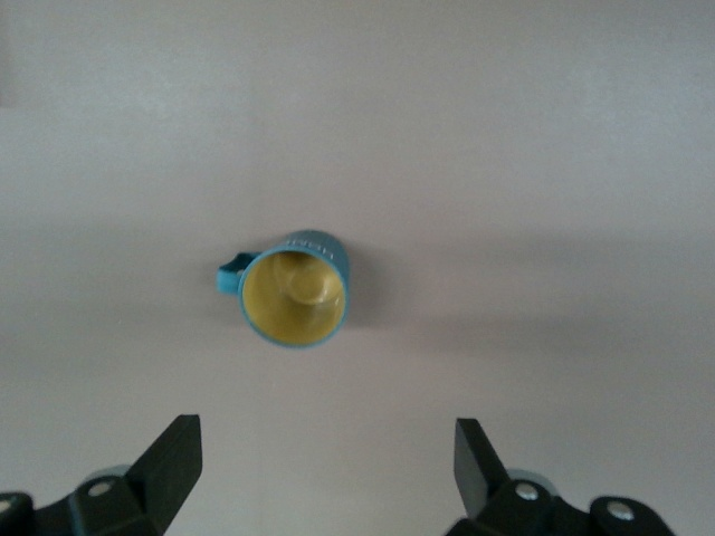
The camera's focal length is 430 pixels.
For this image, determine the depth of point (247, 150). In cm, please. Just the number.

39.6

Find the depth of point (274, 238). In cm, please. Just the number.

41.9

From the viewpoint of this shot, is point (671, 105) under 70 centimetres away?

yes

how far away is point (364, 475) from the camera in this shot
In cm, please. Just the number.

48.7

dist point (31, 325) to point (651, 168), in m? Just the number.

0.632

